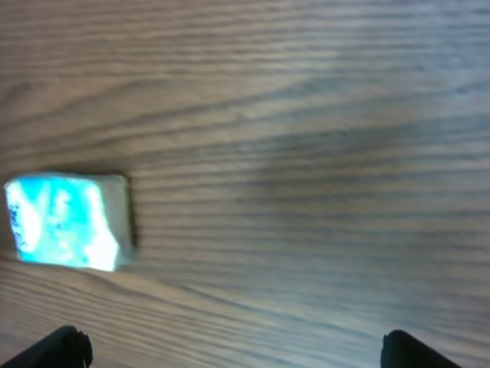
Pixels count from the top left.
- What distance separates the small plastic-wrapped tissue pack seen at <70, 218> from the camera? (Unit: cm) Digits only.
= 21
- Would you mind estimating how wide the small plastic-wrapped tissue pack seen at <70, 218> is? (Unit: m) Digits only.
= 0.07
